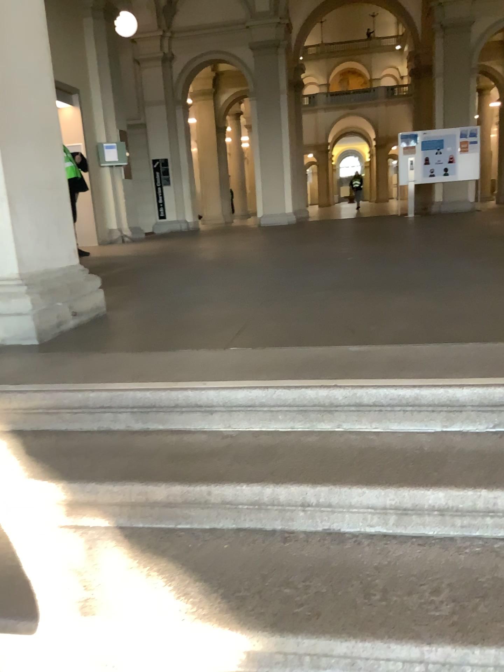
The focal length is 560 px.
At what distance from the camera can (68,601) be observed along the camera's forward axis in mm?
1253

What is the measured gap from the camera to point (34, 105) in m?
2.52

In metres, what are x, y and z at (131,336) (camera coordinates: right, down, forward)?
(-0.51, 0.03, 2.41)

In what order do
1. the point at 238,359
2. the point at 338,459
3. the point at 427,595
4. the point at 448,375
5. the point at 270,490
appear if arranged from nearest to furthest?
the point at 427,595
the point at 270,490
the point at 338,459
the point at 448,375
the point at 238,359

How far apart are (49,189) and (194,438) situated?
157 centimetres

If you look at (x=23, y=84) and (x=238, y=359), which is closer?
(x=238, y=359)

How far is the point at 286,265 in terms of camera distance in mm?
4352

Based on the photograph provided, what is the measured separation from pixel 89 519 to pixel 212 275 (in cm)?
275

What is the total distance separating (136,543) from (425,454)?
781 millimetres

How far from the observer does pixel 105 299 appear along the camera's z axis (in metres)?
3.41

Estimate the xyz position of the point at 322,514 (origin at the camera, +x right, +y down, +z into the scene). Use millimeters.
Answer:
(178, 458, 1381)

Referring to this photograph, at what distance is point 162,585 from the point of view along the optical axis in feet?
4.14

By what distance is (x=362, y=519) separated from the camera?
136 centimetres

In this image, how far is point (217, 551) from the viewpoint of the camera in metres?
1.36

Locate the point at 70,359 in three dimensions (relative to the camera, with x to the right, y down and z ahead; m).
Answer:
(-0.66, 0.11, 2.06)

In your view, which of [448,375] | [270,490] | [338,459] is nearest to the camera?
[270,490]

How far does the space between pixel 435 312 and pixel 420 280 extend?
925mm

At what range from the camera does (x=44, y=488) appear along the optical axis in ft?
5.08

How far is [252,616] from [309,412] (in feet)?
2.07

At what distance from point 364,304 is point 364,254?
2.09m

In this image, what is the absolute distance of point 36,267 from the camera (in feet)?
8.27

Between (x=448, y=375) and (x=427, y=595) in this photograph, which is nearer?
(x=427, y=595)

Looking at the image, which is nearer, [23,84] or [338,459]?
[338,459]
